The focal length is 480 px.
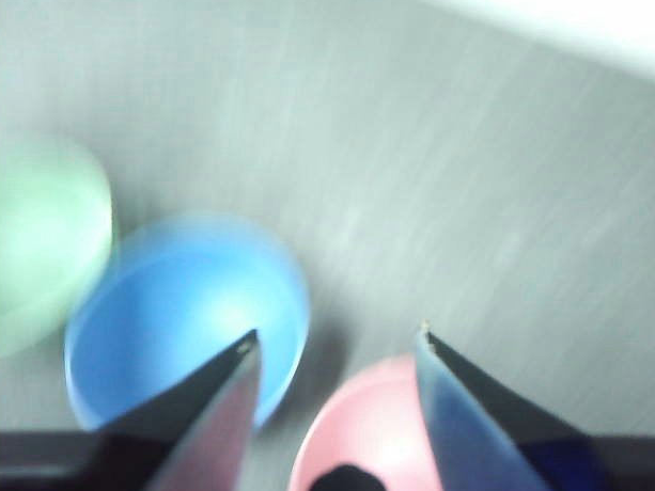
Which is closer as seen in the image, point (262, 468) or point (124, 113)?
point (262, 468)

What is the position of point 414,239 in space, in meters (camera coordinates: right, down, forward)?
(0.074, -0.005, 0.408)

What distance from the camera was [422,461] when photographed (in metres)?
0.318

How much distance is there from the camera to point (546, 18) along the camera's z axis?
1.814 ft

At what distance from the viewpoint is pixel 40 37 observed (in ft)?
1.708

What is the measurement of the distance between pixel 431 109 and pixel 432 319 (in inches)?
8.91

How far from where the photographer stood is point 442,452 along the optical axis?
107 mm

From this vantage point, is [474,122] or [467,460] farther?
[474,122]

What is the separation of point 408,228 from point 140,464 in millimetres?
363

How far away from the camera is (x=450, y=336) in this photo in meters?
0.365

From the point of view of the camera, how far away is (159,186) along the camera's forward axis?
43.1 cm

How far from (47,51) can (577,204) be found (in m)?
0.547

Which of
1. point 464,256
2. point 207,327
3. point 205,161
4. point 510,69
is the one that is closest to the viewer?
point 207,327

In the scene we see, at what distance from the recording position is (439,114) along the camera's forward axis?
1.578 feet

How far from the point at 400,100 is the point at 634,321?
29.0 centimetres

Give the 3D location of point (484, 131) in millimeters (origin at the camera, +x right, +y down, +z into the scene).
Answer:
(154, -112, 470)

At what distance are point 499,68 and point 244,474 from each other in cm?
45.9

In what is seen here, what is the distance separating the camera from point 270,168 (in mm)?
444

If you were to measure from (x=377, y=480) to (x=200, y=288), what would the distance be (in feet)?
0.600

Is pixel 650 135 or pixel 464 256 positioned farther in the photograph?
pixel 650 135

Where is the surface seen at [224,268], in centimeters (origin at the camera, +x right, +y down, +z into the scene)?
(-7.7, 1.7, 36.3)

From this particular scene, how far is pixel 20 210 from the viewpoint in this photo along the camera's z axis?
14.92 inches

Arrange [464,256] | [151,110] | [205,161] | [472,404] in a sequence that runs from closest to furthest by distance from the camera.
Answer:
[472,404] → [464,256] → [205,161] → [151,110]
